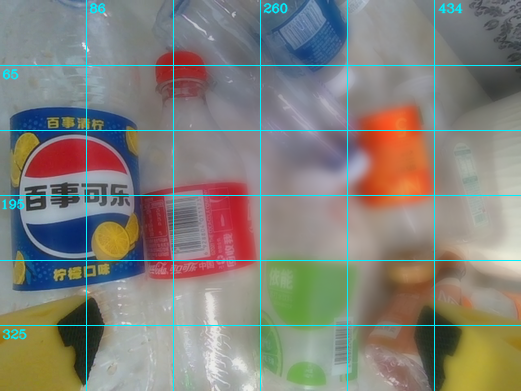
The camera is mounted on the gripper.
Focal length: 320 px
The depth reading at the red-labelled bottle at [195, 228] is 6 in.
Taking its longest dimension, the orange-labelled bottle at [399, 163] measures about 6 in.
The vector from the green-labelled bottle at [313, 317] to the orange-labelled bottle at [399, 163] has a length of 6 in.
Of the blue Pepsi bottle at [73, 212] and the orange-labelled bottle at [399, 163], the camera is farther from the orange-labelled bottle.
